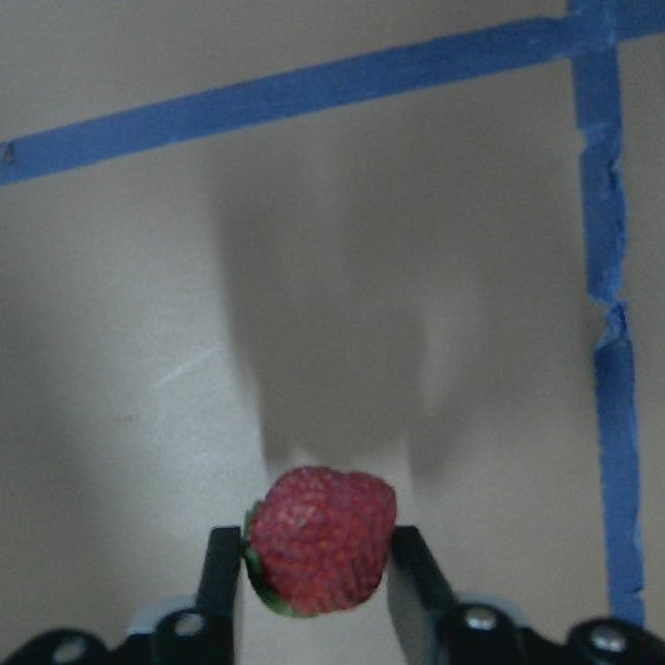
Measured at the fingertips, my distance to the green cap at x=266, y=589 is 0.020 meters.
